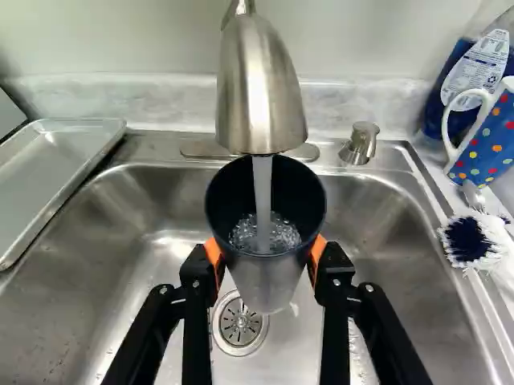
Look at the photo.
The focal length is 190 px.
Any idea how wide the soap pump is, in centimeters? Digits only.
4.5
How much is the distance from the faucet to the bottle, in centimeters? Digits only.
36.6
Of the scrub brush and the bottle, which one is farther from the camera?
bottle
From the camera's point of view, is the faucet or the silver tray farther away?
silver tray
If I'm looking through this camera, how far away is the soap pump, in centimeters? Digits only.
31.7
